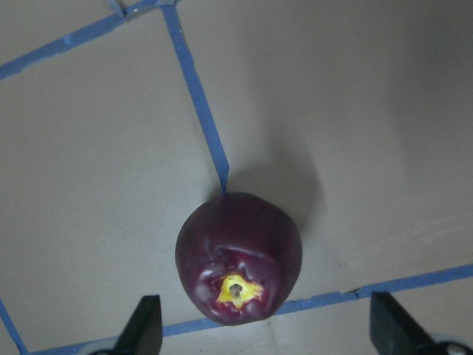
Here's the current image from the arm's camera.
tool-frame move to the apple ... 1.1 centimetres to the left, 1.6 centimetres up, 3.3 centimetres forward
